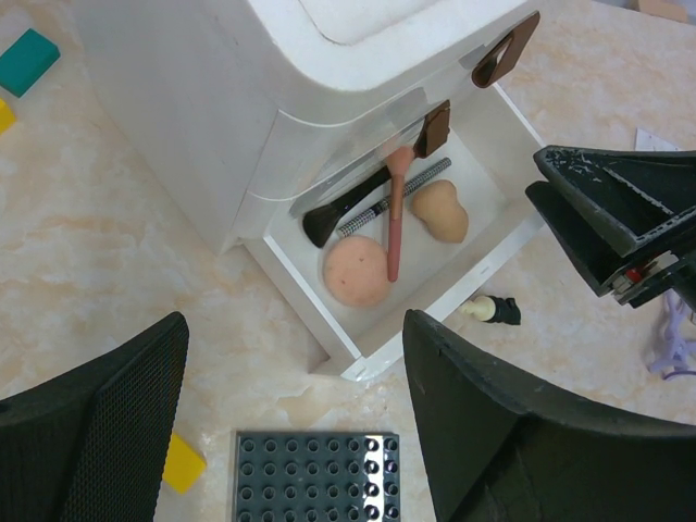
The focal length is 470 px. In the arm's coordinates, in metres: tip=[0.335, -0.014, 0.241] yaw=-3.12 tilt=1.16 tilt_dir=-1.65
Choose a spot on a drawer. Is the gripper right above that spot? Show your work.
Drawer: at (493, 141)
Spot straight below the gripper: (227, 364)
Gap right in the picture ≈ 0.222 m
Gap up in the picture ≈ 0.194 m
Picture right, in the arm's axes = (cos(yaw), sin(yaw)) = (cos(-3.12), sin(-3.12)) = (-1.000, -0.022)
Picture up, in the arm's axes = (-sin(yaw), cos(yaw)) = (0.022, -1.000)
Move = gap right * picture right + gap up * picture up = 0.222 * (-1.000, -0.022) + 0.194 * (0.022, -1.000) = (-0.218, -0.199) m
Goal = tip + move = (0.335, -0.014) + (-0.218, -0.199) = (0.117, -0.213) m
Length of the move = sqrt((-0.218)^2 + (-0.199)^2) = 0.295 m
Lined up (within 0.02 m)? 0.295 >= 0.02, so no
